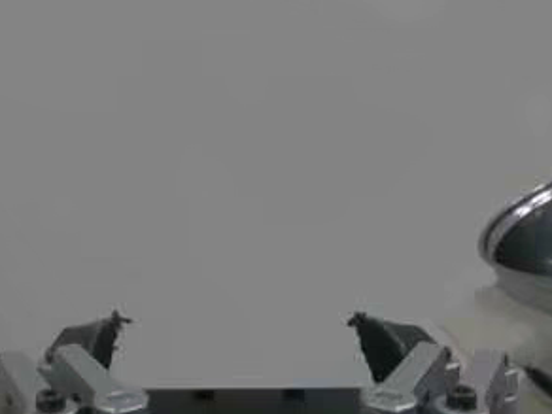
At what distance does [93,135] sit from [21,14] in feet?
0.441

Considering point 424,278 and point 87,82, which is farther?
point 424,278

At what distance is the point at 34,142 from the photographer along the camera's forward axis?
1.916 ft

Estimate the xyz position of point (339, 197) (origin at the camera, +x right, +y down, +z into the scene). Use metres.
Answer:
(0.062, -0.010, 0.646)

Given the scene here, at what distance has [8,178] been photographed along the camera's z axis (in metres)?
0.583

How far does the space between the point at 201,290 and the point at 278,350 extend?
0.104m

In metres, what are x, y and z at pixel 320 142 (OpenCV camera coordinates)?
(0.042, -0.065, 0.634)

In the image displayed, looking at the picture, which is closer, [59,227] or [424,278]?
[59,227]

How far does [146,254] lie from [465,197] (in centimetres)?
33.5

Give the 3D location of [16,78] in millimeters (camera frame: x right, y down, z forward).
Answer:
(-253, -124, 573)

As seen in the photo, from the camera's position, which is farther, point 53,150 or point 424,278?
point 424,278

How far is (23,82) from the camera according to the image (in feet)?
1.887

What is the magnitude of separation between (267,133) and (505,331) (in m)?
0.340

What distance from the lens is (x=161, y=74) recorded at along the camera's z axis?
598 mm

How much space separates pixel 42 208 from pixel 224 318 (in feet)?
0.701

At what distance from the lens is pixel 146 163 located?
0.606m

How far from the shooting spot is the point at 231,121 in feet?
2.019

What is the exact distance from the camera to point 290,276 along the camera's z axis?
0.647 m

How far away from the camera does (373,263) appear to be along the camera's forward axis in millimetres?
662

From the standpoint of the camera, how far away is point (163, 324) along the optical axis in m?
0.629

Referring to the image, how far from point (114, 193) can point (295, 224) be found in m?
0.185
